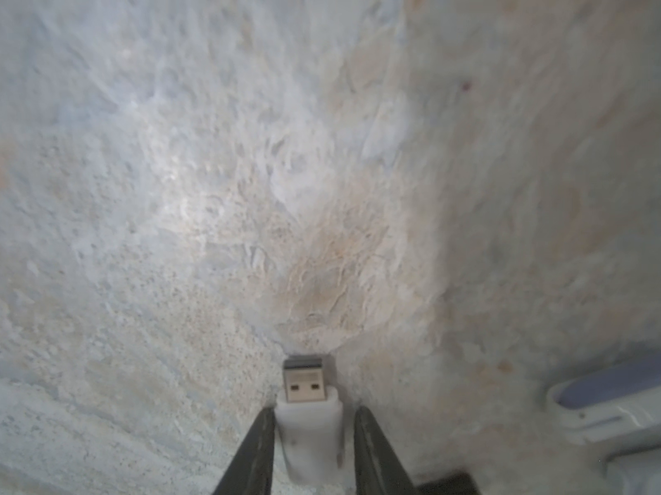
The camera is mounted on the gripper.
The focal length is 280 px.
Q1. If you stretched a string from the surface at column 469, row 324 straight to the surface at column 465, row 426, how long would it be (mm)?
A1. I get 42 mm.

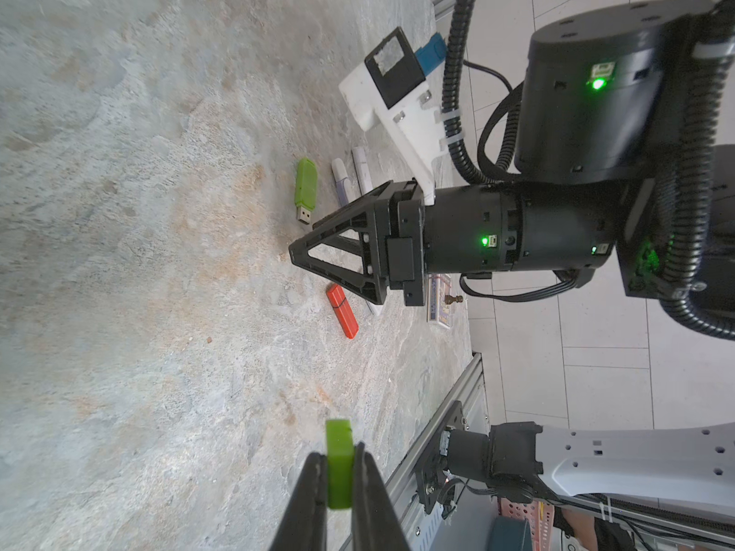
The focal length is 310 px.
Q2. If you stretched a string from the surface at column 221, row 137 straight to the surface at column 689, row 376, how long would it be (mm)?
A2. I get 817 mm.

